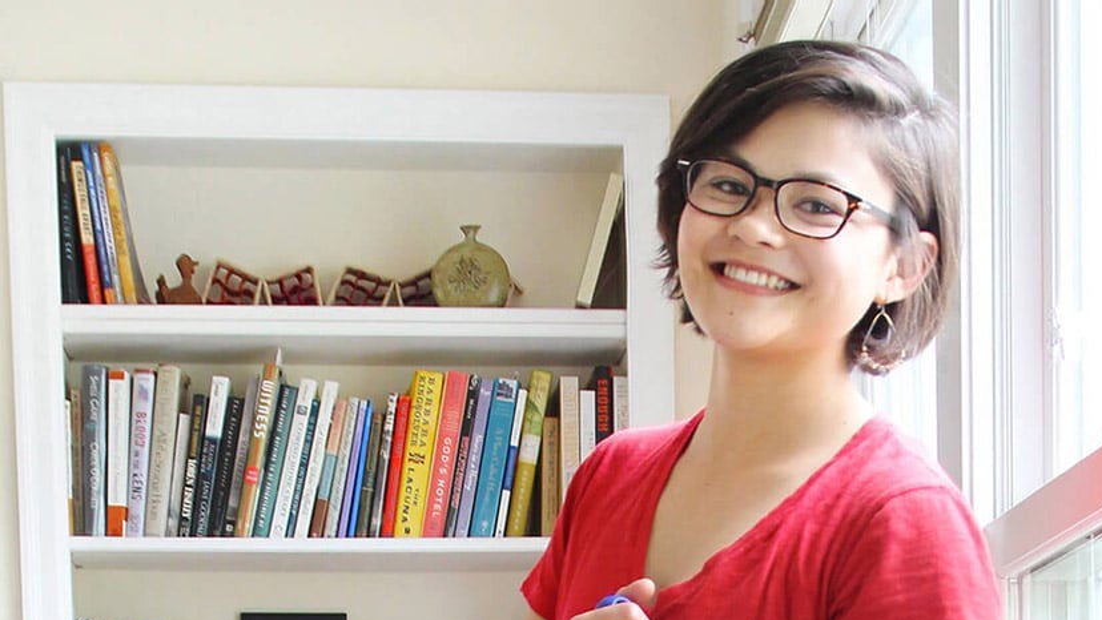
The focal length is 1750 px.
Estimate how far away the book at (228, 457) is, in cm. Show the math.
Edges: (236, 397), (214, 536)
Actual size ≈ 24.0 cm
Size in the image = √((236 − 214)² + (536 − 397)²) = 141 px
Depth = focal length × actual size ÷ size in the image = 1750 × 24.0 ÷ 141 = 297.9 cm
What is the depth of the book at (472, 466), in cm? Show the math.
Edges: (488, 379), (458, 536)
Actual size ≈ 27.6 cm
Size in the image = √((488 − 458)² + (536 − 379)²) = 160 px
Depth = focal length × actual size ÷ size in the image = 1750 × 27.6 ÷ 160 = 301.9 cm
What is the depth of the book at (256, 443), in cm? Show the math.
Edges: (276, 351), (243, 537)
Actual size ≈ 32.0 cm
Size in the image = √((276 − 243)² + (537 − 351)²) = 189 px
Depth = focal length × actual size ÷ size in the image = 1750 × 32.0 ÷ 189 = 296.3 cm
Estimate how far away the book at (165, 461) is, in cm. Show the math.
Edges: (170, 365), (154, 536)
Actual size ≈ 29.3 cm
Size in the image = √((170 − 154)² + (536 − 365)²) = 172 px
Depth = focal length × actual size ÷ size in the image = 1750 × 29.3 ÷ 172 = 298.1 cm
